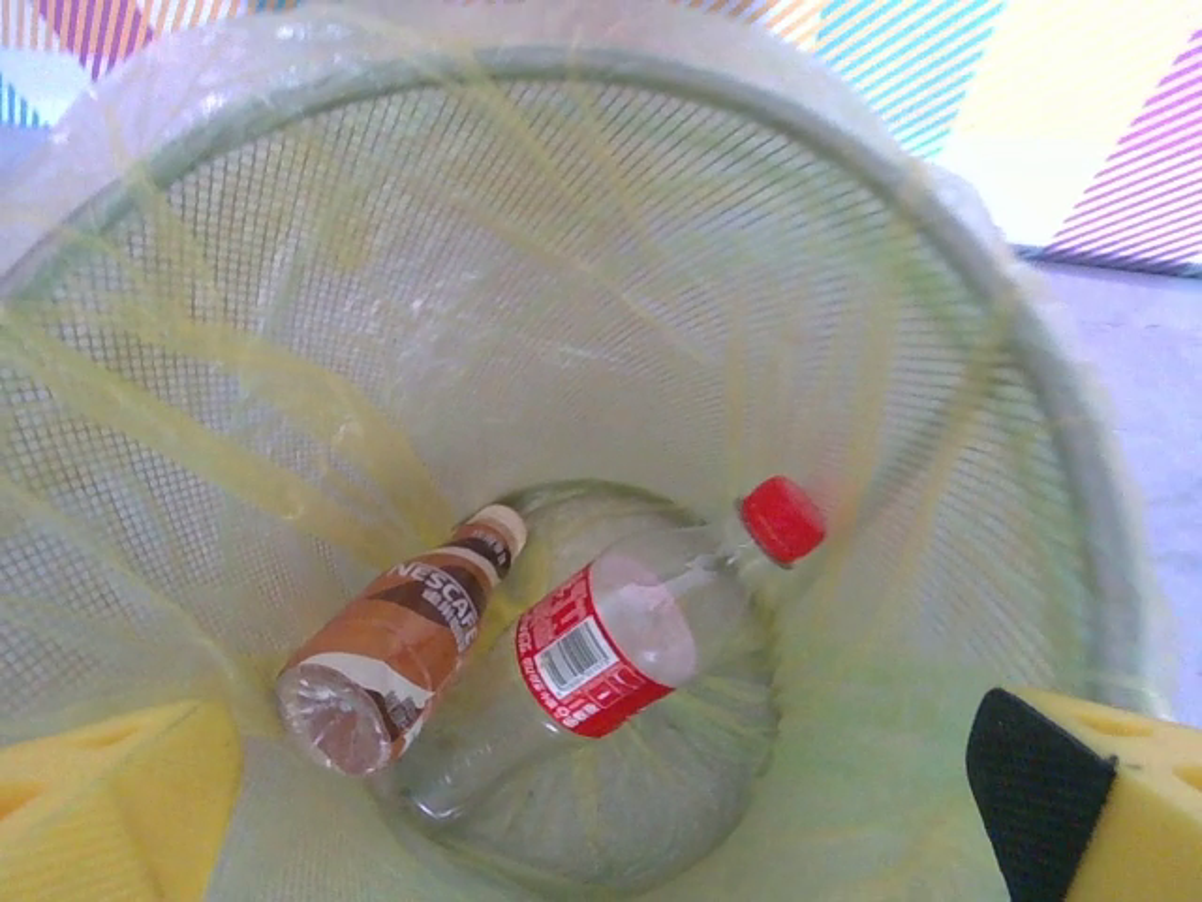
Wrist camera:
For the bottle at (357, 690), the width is 5.2 centimetres.
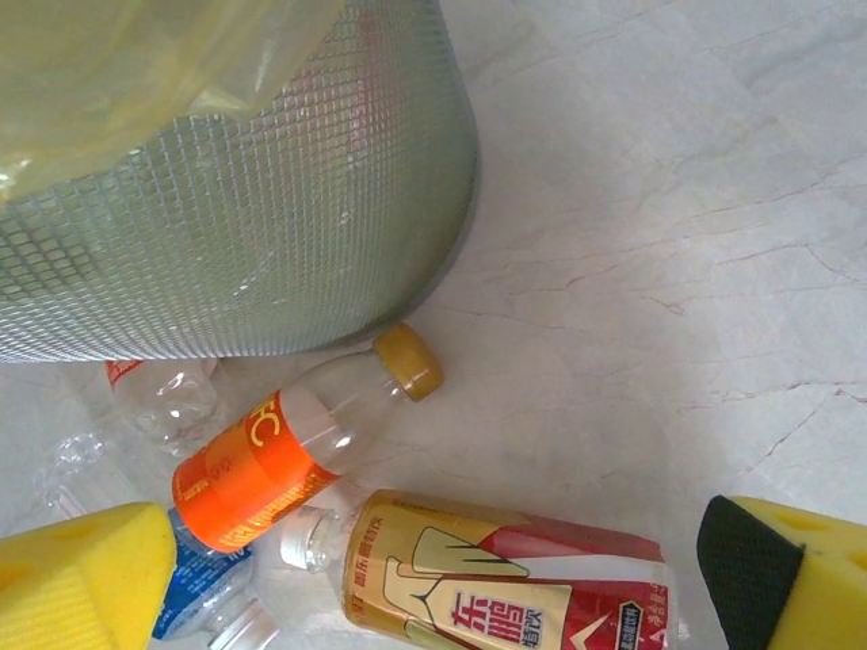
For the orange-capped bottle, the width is 5.3 centimetres.
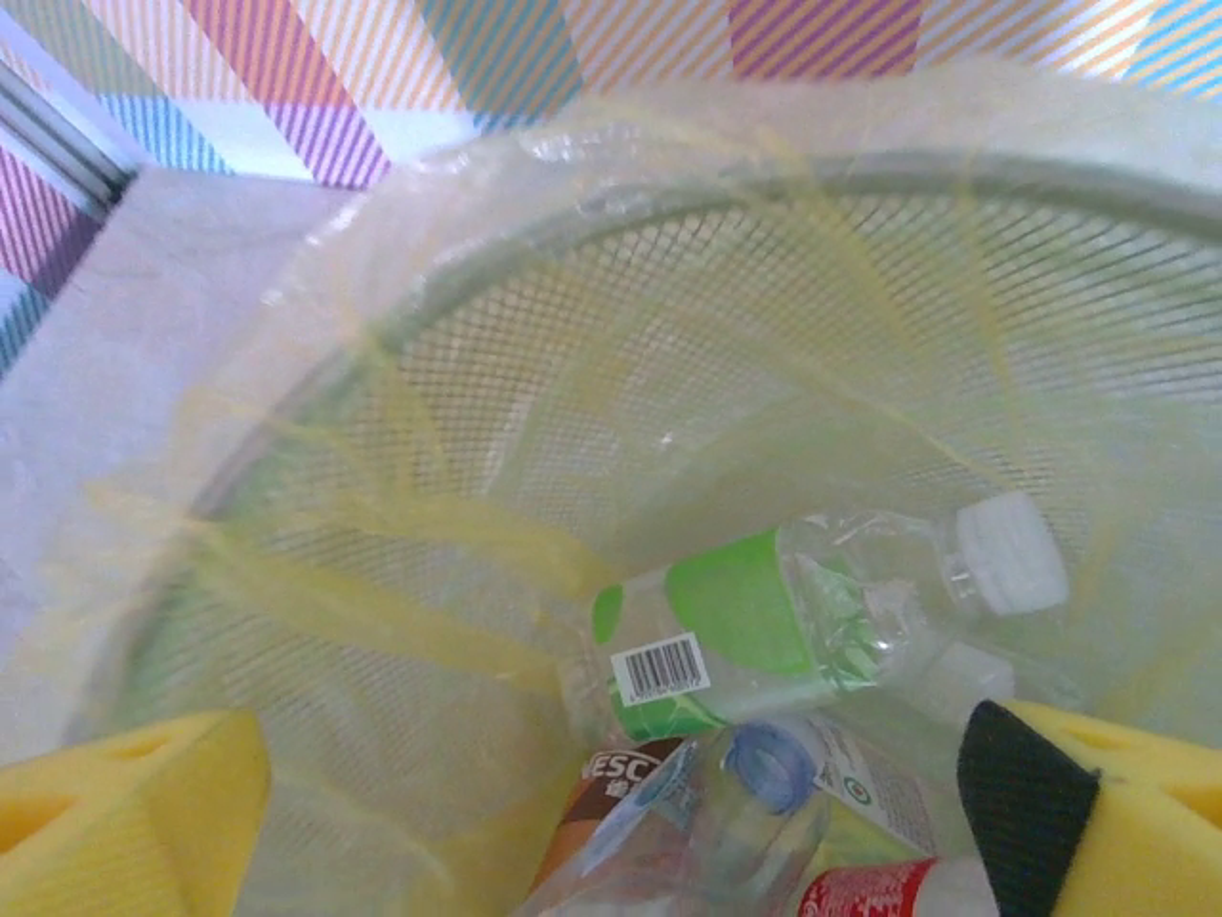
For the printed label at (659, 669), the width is 1.7 centimetres.
